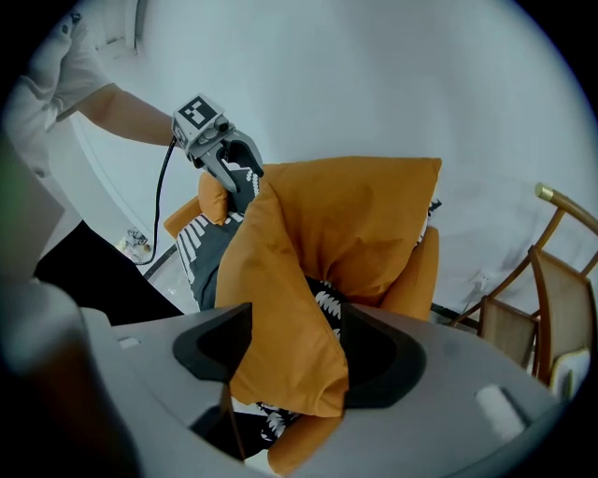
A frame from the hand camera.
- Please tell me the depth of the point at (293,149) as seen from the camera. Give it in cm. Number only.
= 50
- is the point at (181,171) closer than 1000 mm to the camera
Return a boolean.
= False
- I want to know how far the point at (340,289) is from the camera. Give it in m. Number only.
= 0.39
